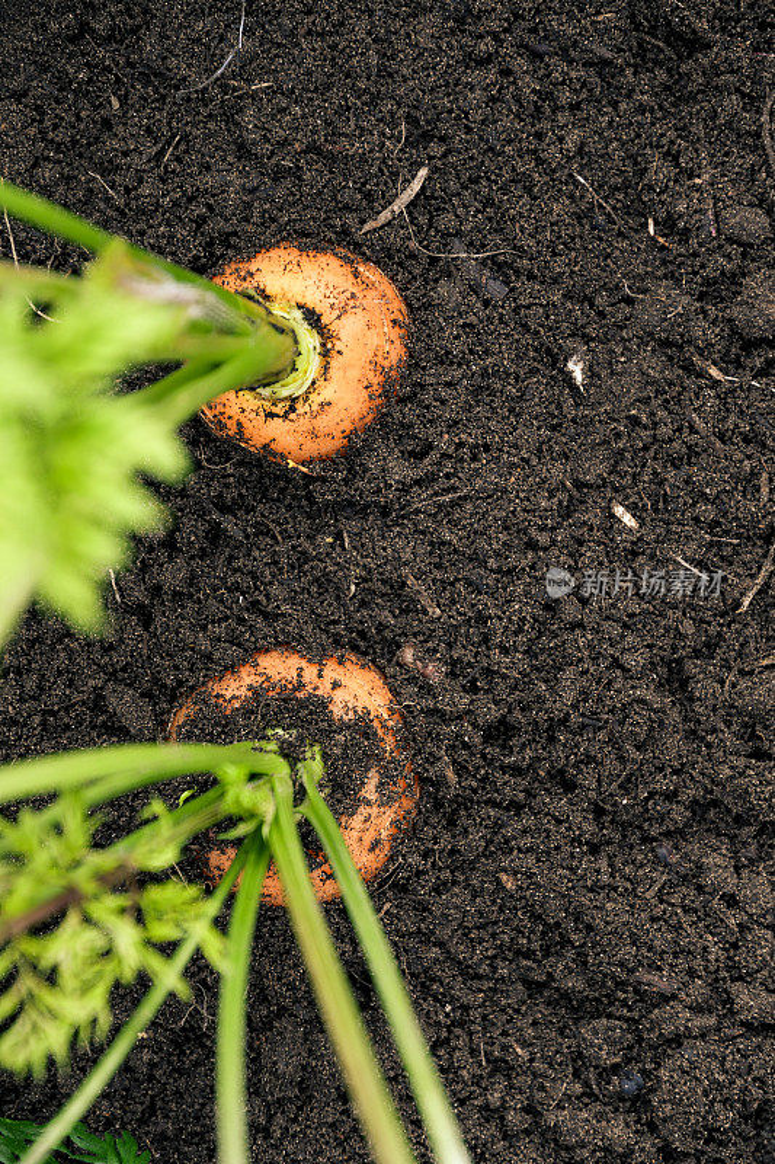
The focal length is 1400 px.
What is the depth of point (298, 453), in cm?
23.2
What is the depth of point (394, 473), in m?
0.238
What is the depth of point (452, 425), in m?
0.240
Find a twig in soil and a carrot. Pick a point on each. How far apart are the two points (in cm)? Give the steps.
Twig in soil: at (452, 252), depth ≈ 24.1 cm
Carrot: at (342, 703), depth ≈ 22.6 cm
Offset across the image ≈ 7.8 cm
Depth offset = 24.1 - 22.6 = 1.5 cm
Total distance = √(offset across the image² + depth offset²) = √(7.8² + 1.5²) = 7.9 cm
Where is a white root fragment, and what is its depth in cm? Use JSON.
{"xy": [399, 202], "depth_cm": 24.0}
